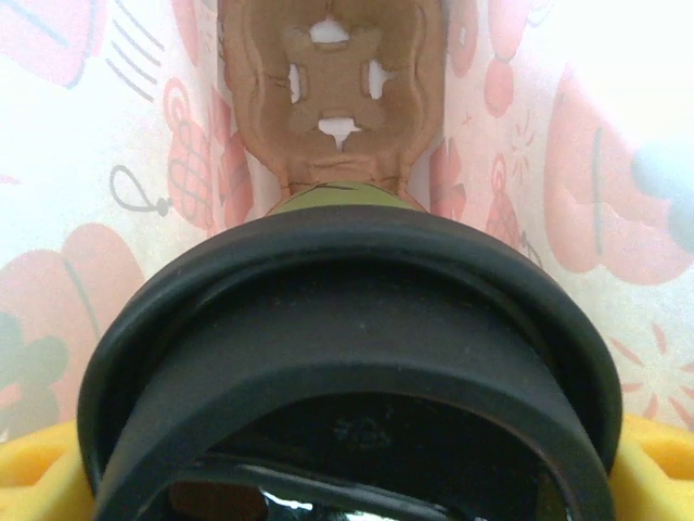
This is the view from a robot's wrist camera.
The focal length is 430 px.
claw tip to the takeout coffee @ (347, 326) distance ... 51 millimeters
